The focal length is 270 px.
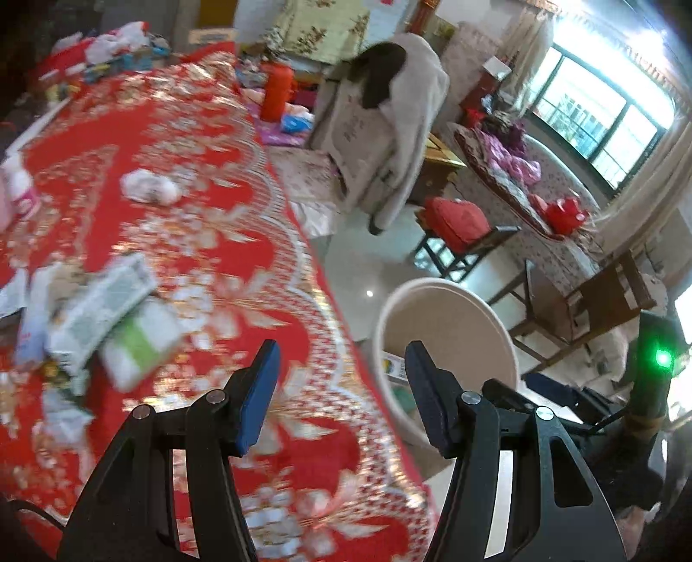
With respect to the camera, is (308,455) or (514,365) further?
(514,365)

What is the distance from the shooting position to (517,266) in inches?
73.70

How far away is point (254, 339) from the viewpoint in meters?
0.218

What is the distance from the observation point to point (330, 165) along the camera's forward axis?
92.8cm

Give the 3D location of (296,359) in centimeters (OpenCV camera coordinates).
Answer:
(-3.9, 6.6, 22.0)

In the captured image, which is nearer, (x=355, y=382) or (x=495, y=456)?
(x=495, y=456)

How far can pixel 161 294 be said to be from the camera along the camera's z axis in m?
0.210

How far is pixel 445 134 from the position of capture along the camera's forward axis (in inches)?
89.10

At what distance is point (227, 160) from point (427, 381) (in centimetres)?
39.6

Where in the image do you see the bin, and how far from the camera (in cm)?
(454, 329), 45.2 cm

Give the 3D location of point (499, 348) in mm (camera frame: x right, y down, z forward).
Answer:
(267, 112, 386)

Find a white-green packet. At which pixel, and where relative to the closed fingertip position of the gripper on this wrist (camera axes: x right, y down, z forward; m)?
[141,342], offset (-0.157, 0.012, 0.031)

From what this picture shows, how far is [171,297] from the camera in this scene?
8.35 inches

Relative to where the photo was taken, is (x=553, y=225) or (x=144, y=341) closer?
(x=144, y=341)

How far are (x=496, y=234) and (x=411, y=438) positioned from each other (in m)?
1.105

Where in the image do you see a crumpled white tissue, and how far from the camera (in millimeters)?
[149,186], 245 millimeters

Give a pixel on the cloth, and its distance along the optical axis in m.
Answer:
(173,164), 0.310 m

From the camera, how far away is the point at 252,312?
0.232 meters

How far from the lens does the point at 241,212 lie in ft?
0.968

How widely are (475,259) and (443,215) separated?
40.0cm

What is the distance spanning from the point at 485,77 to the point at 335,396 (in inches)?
137.24
